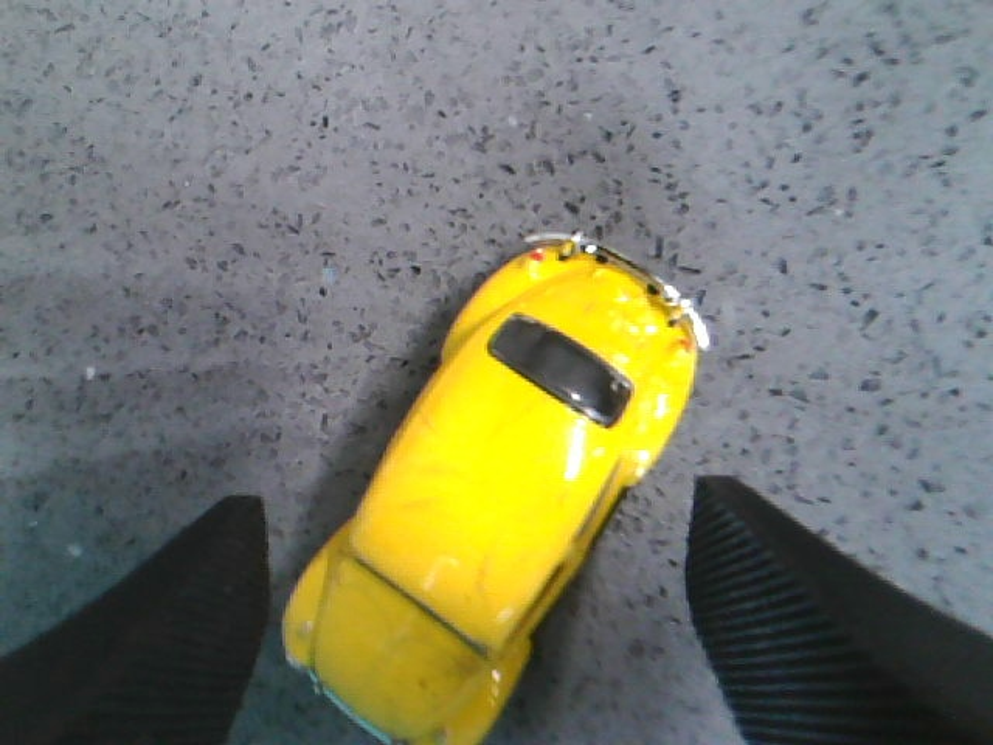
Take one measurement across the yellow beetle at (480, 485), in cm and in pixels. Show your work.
Real size ≈ 4.1 cm
Endpoints: (396, 433), (586, 551)
Size in pixels = √((586 − 396)² + (551 − 433)²) = 224 px
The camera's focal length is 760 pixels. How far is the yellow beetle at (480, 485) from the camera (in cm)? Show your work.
Depth = focal length × real size / size in pixels = 760 × 4.1 / 224 = 13.9 cm
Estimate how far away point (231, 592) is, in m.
0.095
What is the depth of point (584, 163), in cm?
16.0
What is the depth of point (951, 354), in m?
0.147
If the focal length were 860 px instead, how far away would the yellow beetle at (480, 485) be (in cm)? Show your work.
Depth = focal length × real size / size in pixels = 860 × 4.1 / 224 = 15.7 cm
